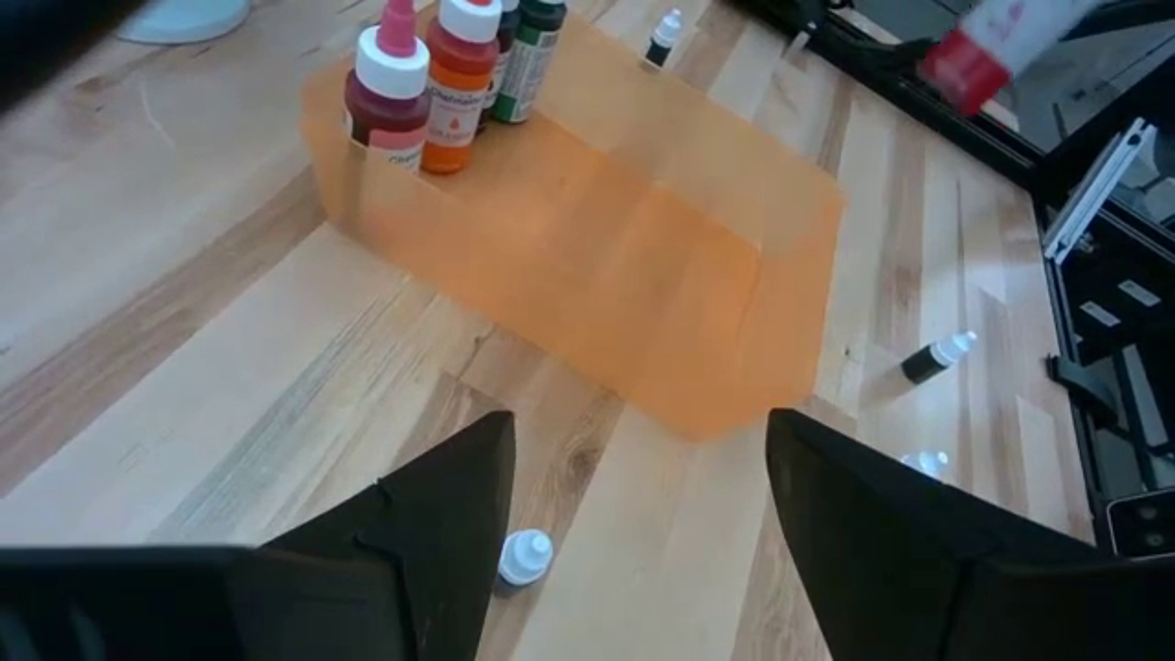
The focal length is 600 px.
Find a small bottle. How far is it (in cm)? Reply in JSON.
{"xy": [386, 98], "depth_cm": 23.6}
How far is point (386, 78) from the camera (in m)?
0.230
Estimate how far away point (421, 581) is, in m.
0.064
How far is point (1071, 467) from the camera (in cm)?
41.6
